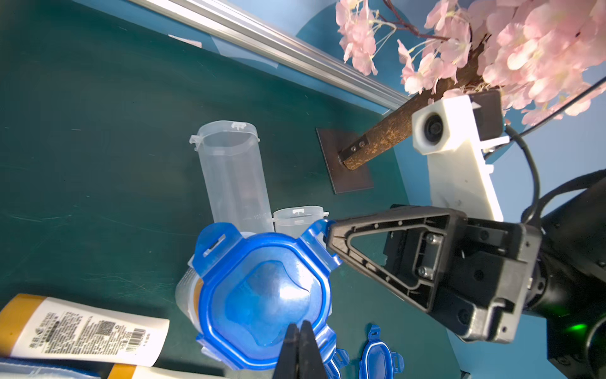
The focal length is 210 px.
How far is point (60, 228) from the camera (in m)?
0.204
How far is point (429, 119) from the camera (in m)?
0.148
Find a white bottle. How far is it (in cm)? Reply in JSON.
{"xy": [49, 328], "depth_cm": 17.0}
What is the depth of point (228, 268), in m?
0.122
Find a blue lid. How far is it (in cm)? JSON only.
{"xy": [264, 274], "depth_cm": 12.7}
